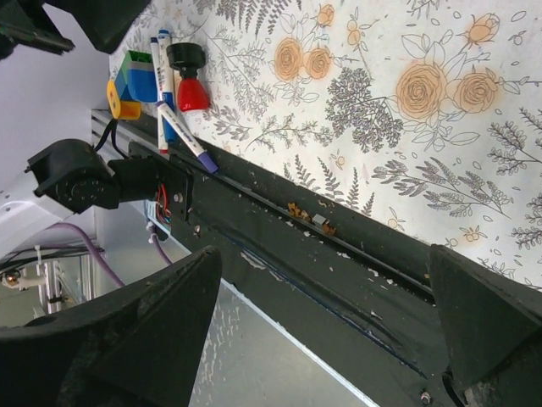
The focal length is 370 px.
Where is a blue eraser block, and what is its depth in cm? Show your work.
Position in the image: (141, 78)
Edge pixels: (142, 70), (142, 102)
Apparent span = 102 - 70 = 32 px
Actual span: about 4.2 cm
Distance from the camera = focal length * actual span / apparent span = 370 * 4.2 / 32 = 48.6 cm
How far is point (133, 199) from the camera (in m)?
0.53
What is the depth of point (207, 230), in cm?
48.4
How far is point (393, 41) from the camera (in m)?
0.28
